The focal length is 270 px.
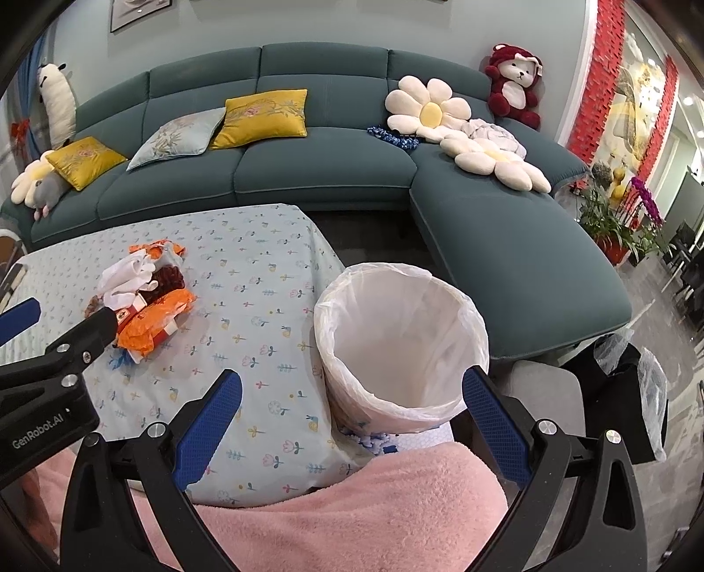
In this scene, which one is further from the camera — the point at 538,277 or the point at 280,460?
the point at 538,277

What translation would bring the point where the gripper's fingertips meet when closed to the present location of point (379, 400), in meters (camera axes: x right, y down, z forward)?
(0.028, 0.082, 0.165)

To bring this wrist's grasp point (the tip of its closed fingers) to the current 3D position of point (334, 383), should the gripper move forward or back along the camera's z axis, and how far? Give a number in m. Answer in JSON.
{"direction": "forward", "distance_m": 0.191}

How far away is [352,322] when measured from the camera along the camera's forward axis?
1.587 feet

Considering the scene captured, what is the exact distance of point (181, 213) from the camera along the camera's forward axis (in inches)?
34.52

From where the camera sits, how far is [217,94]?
102.9cm

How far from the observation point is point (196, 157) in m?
0.880

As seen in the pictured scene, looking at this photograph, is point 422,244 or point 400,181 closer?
point 400,181

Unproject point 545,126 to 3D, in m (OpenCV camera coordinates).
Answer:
(1.226, -1.086, 1.160)

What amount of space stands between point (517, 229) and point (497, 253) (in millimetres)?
157

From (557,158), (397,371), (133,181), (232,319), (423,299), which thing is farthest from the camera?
(557,158)

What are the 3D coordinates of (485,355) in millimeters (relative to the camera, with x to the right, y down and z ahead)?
(186, 84, 347)

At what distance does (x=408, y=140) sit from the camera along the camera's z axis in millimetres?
1080

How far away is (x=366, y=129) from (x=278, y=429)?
4.555 feet

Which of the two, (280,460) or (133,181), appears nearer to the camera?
(280,460)

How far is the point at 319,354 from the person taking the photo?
0.359 metres

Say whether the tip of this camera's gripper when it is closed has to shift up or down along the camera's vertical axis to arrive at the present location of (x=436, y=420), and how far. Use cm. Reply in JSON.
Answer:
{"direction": "down", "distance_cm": 10.7}

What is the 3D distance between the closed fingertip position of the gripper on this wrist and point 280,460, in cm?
21.9

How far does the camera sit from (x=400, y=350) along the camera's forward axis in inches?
21.16

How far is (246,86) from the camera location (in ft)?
3.450

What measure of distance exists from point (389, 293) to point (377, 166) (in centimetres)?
67.2

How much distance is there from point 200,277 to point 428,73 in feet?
5.237

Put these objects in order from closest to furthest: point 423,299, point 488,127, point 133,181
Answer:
point 423,299, point 133,181, point 488,127

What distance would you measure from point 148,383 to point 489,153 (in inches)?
51.48

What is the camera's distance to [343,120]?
119.2cm

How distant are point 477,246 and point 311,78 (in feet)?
4.090

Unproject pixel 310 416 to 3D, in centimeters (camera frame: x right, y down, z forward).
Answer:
(-5.2, 14.4, 30.3)
